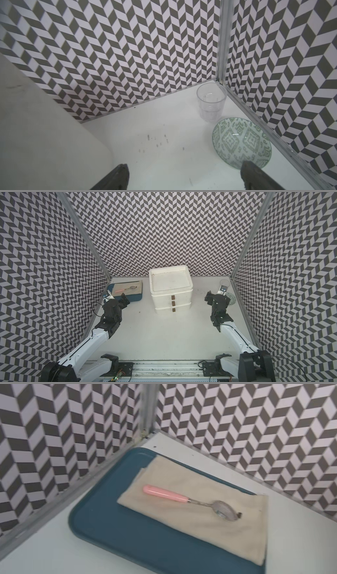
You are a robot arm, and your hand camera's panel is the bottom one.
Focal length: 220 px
How long is the folded beige cloth at pixel (227, 535) please (cm)? -> close to 27.5 centimeters
Which is nearest the camera out of the pink-handled spoon at pixel (179, 499) and the blue tray at pixel (159, 555)? -> The blue tray.
What is the direct line distance between the pink-handled spoon at pixel (179, 499) and the blue tray at pixel (159, 555) (cm)? -> They're about 11.0 centimeters apart.
